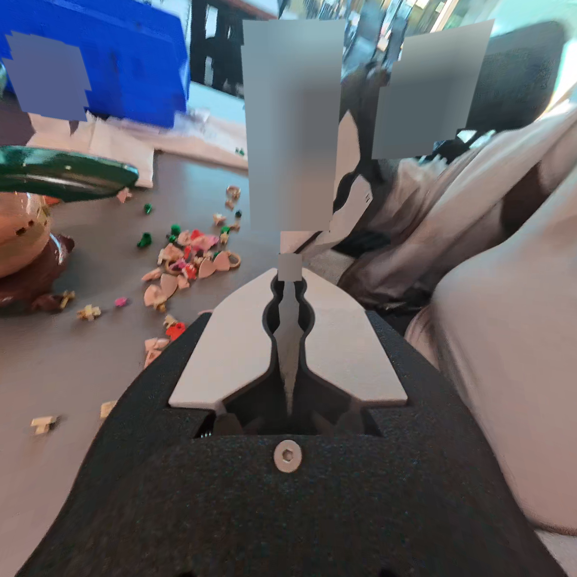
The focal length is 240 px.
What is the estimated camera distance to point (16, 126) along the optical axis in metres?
0.27

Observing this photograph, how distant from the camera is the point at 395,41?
2.36 m

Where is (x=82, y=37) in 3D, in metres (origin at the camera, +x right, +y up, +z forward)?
(-0.230, 0.279, 0.269)

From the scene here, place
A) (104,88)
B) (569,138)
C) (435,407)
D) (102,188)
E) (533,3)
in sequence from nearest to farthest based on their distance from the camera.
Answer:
(435,407), (102,188), (569,138), (104,88), (533,3)

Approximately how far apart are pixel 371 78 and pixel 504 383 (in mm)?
227

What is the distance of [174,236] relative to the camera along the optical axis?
0.795 ft

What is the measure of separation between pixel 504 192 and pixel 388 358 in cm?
30.7

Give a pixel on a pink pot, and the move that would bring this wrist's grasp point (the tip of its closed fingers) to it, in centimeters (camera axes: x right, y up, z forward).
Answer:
[18, 244], offset (-15.3, 1.6, -0.7)

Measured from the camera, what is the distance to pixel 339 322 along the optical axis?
8.9 centimetres

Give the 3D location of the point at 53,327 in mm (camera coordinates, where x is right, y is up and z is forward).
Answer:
(-164, -27, 169)

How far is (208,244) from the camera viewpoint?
0.829 ft

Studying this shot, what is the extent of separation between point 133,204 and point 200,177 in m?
0.10

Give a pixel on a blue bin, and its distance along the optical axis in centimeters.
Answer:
[123,62], 29.2 centimeters

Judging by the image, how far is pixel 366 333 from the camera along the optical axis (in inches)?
3.33

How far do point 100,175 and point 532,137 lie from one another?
0.37 metres

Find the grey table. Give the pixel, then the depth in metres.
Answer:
[194,174], 0.324 metres

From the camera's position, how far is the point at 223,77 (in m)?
1.64

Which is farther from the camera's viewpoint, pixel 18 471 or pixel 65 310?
pixel 65 310

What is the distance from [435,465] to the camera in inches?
2.00

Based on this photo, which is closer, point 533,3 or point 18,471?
point 18,471
